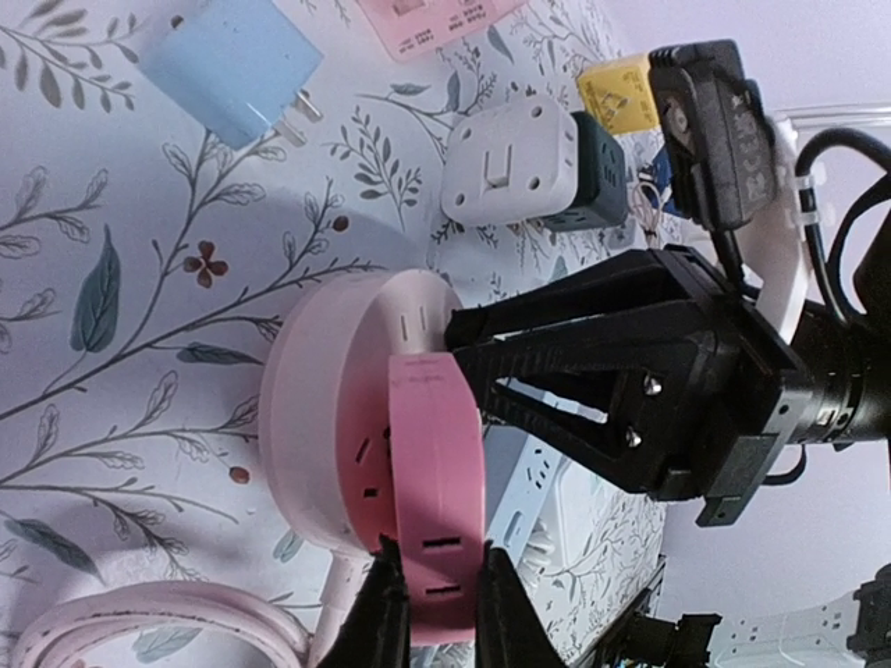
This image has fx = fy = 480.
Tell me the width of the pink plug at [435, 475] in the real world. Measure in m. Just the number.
0.016

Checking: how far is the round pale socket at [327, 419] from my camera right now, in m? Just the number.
0.116

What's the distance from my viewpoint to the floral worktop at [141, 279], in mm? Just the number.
118

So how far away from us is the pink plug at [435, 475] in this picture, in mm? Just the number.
79

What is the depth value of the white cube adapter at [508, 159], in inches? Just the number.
7.8

